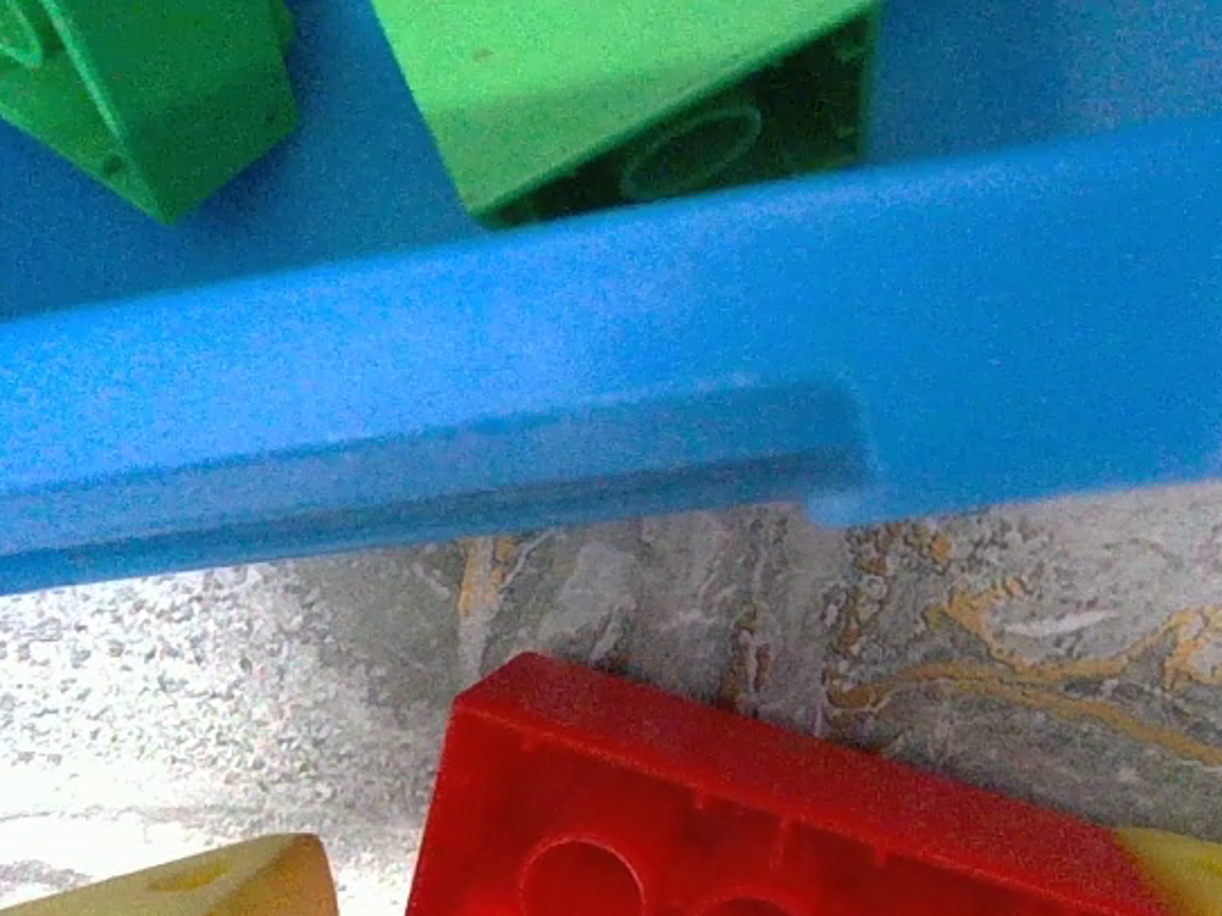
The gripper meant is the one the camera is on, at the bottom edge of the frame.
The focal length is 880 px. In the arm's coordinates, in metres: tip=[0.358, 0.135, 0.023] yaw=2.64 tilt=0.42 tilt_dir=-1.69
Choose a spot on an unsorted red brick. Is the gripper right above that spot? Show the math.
Unsorted red brick: pixel (656, 777)
Going straight down, the gripper lands at: (710, 873)
Gap right in the picture ≈ -0.003 m
Gap up in the picture ≈ 0.014 m
Picture right, in the arm's axes = (cos(yaw), sin(yaw)) = (cos(2.64), sin(2.64)) = (-0.877, 0.481)
Picture up, in the arm's axes = (-sin(yaw), cos(yaw)) = (-0.481, -0.877)
Move = gap right × picture right + gap up × picture up = -0.003 × (-0.877, 0.481) + 0.014 × (-0.481, -0.877) = (-0.004, -0.014) m
New position = tip + move = (0.358, 0.135) + (-0.004, -0.014) = (0.354, 0.121) m
Distance to move = √((-0.004)² + (-0.014)²) = 0.015 m
Lined up (within 0.02 m)? 0.015 < 0.02, so yes
